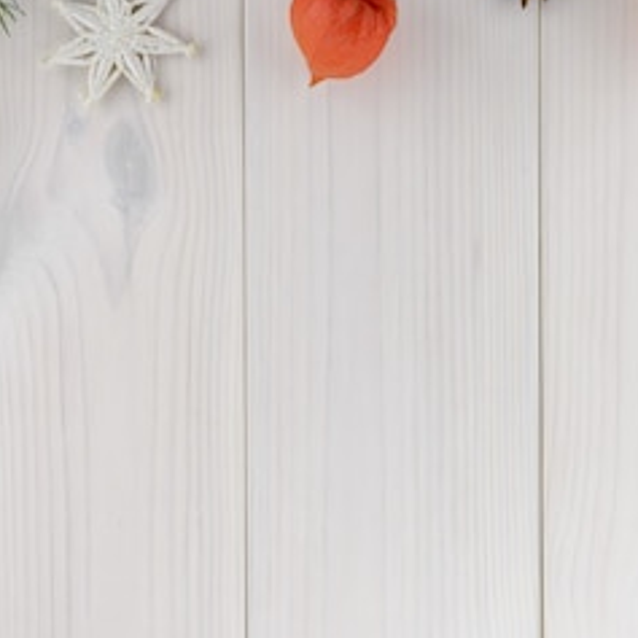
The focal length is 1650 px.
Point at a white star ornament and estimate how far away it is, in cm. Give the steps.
Location: (117, 39)
Endpoints: (44, 60), (192, 44)
Apparent span = √((192 − 44)² + (60 − 44)²) = 149 px
Physical span ≈ 5.9 cm
Depth = focal length × physical span / apparent span = 1650 × 5.9 / 149 = 65.3 cm
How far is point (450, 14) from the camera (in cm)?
66.5
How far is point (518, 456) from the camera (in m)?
0.668
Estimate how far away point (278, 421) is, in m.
0.666
